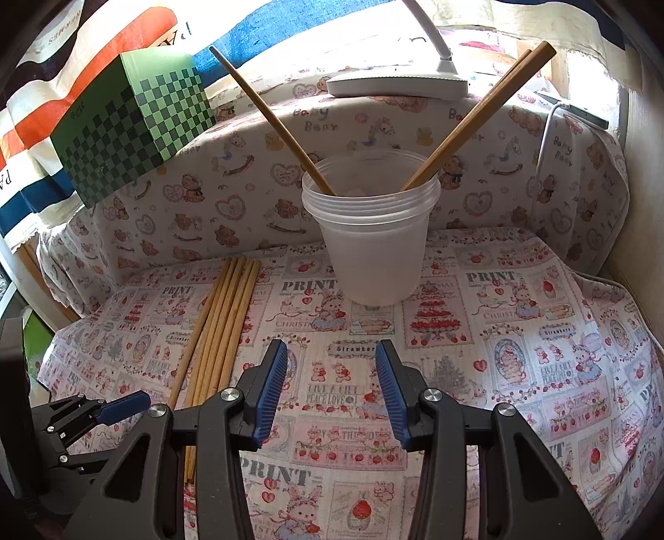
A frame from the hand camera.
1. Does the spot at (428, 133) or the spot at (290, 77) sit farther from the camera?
The spot at (290, 77)
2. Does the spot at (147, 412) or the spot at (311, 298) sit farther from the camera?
The spot at (311, 298)
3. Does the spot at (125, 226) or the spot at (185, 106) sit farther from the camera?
The spot at (125, 226)
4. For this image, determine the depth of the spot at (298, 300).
~23.1 cm
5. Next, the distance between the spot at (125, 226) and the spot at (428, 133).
~38.3 cm
